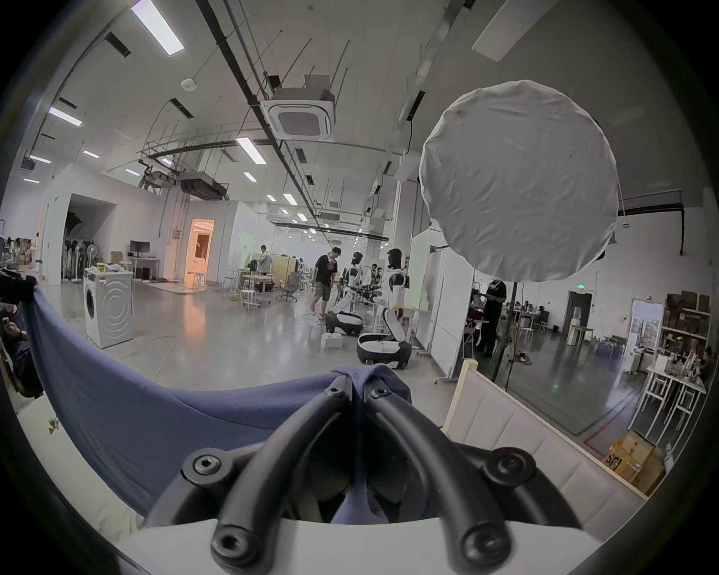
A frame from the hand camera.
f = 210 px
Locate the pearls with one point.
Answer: I'd need a view that shows the pearls, and this one doesn't.
From the camera's point of view, is the spot at [445, 396] or the spot at [343, 223] farther away?
Answer: The spot at [343, 223].
Where in the image can you see the large round white lamp cover?
Answer: [521, 183]
Who's closer to the camera, the spot at [418, 163] or the padded headboard?
Answer: The padded headboard, by the look of it.
